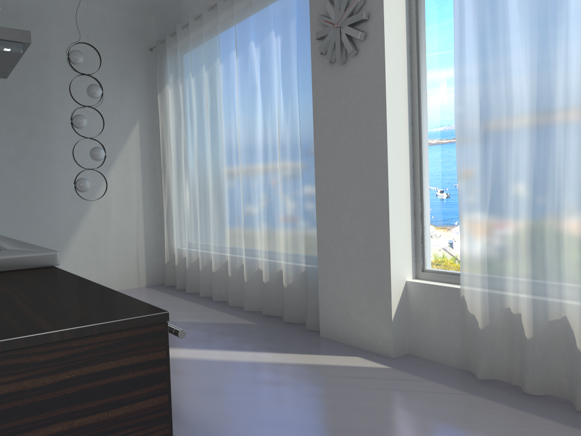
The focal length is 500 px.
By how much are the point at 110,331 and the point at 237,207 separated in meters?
4.04

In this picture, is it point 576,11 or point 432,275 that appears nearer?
point 576,11

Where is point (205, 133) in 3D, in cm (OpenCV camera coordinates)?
(-93, -92, 550)

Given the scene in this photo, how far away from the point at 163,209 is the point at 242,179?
81.4 inches

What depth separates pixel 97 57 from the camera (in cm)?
615

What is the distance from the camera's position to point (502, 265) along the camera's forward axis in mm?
2780

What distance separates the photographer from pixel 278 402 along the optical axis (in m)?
2.68

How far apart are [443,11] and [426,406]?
2379 millimetres

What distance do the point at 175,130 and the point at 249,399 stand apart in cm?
406

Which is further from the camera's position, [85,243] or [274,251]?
[85,243]

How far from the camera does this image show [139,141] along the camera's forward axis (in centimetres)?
646

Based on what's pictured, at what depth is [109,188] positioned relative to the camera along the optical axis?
6247 mm

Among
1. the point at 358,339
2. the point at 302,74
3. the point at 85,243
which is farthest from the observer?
the point at 85,243

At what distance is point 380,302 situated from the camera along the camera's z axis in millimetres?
3397

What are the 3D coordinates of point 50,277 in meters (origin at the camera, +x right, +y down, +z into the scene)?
(-0.78, 0.19, 1.63)

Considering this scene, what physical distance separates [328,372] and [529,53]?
2.11 m

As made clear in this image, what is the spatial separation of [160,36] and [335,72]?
12.1 feet

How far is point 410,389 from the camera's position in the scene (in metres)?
2.80

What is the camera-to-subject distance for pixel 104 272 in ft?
20.4

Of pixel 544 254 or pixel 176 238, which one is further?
pixel 176 238

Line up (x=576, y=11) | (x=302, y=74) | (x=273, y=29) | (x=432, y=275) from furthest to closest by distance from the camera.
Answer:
1. (x=273, y=29)
2. (x=302, y=74)
3. (x=432, y=275)
4. (x=576, y=11)

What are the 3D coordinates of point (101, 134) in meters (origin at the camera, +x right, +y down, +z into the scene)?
(-2.32, -1.03, 6.18)

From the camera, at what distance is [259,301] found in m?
4.80
